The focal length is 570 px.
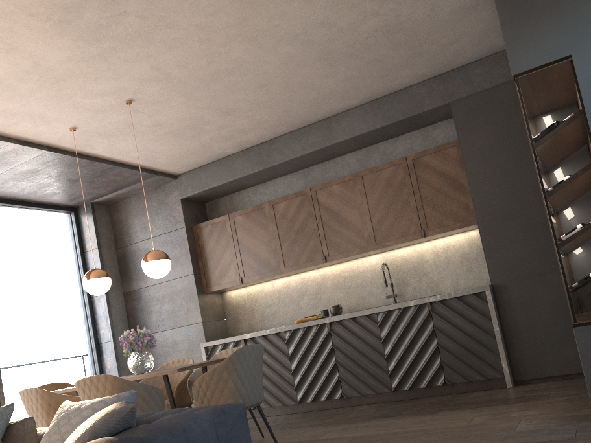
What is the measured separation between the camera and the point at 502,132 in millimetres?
5374

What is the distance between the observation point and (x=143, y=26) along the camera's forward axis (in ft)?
13.1

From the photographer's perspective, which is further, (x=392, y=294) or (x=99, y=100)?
(x=392, y=294)

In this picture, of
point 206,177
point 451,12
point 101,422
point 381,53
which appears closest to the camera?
point 101,422

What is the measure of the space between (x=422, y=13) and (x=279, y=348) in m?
3.61

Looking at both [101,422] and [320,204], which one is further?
[320,204]

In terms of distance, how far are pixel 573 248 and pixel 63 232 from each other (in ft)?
19.7

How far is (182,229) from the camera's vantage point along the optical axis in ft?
23.3

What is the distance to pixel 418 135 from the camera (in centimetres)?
628

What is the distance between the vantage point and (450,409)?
4559 mm

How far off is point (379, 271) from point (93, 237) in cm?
367

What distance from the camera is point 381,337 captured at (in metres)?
5.69

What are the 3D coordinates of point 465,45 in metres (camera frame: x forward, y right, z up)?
(5.22, 1.50, 1.55)

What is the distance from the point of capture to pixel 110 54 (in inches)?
167

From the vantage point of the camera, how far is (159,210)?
7.30m

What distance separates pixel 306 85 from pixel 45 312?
4.05 metres

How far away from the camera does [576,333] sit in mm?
3413

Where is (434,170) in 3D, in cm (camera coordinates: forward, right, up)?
(581, 140, 51)

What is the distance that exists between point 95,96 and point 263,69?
4.58ft

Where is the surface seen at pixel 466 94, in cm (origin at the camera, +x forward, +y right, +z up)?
(558, 163, 120)

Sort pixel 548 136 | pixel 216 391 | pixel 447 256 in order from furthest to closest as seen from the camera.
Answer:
pixel 447 256 → pixel 216 391 → pixel 548 136

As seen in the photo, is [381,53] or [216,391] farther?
[381,53]

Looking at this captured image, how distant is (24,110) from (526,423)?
4.48 meters
